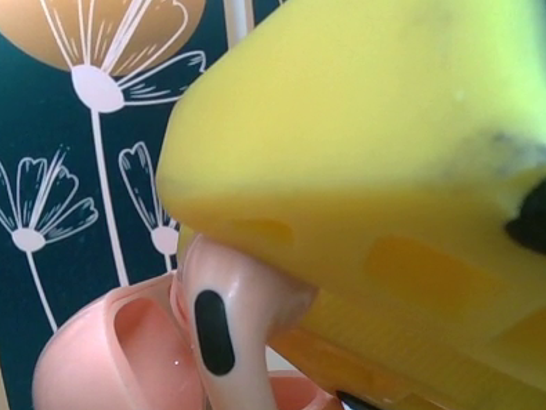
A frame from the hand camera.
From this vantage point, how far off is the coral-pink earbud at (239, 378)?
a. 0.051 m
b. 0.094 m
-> a. 0.051 m
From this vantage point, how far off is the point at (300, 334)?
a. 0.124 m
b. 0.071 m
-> b. 0.071 m
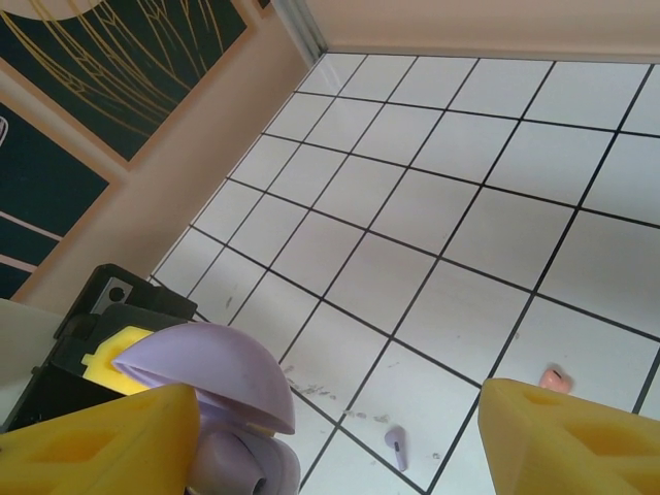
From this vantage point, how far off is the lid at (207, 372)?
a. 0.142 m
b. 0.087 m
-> b. 0.087 m
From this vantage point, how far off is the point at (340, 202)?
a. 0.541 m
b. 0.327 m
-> a. 0.541 m
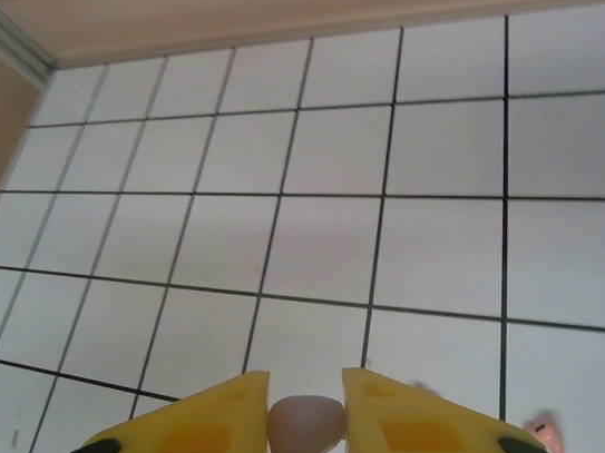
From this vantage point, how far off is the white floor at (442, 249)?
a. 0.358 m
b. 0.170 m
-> a. 0.358 m
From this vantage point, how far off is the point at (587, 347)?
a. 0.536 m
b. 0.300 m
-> b. 0.300 m
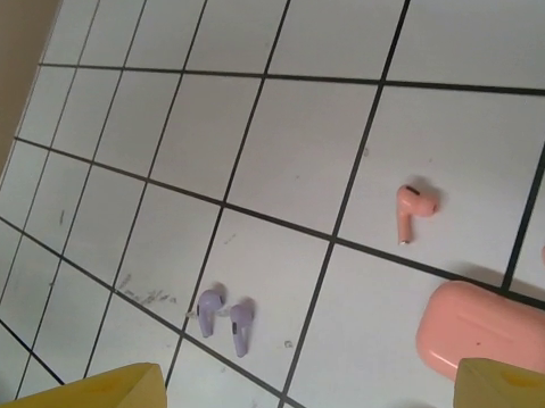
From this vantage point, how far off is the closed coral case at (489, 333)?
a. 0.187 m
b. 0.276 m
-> a. 0.187 m
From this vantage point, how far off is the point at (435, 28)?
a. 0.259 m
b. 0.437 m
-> a. 0.259 m
